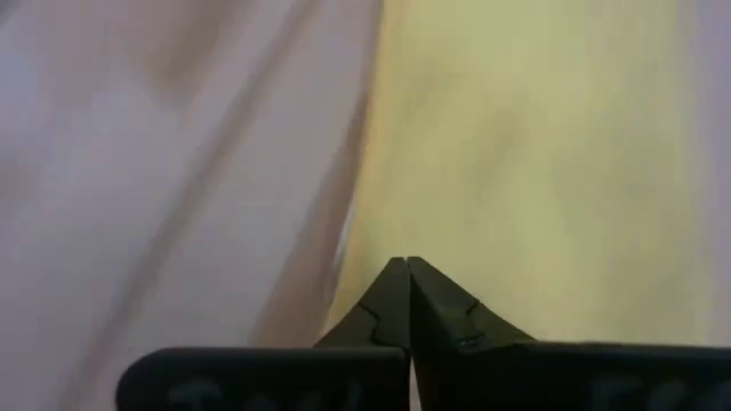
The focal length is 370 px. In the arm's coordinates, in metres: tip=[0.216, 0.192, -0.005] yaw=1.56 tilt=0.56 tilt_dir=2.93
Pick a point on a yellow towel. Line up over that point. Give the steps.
Yellow towel: at (527, 184)
Spot straight below the gripper: (391, 271)
Offset right in the image ~ 0.052 m
Offset up in the image ~ 0.033 m
Image right, in the arm's axes = (cos(yaw), sin(yaw)) = (cos(1.56), sin(1.56)) = (0.011, 1.000)
Image up, in the arm's axes = (-sin(yaw), cos(yaw)) = (-1.000, 0.011)
Move = offset right * image right + offset up * image up = 0.052 * (0.011, 1.000) + 0.033 * (-1.000, 0.011) = (-0.032, 0.052) m
Goal = tip + move = (0.216, 0.192) + (-0.032, 0.052) = (0.184, 0.244) m
Length of the move = sqrt((-0.032)**2 + 0.052**2) = 0.061 m
Lined up already (within 0.02 m)? 0.061 >= 0.02, so no
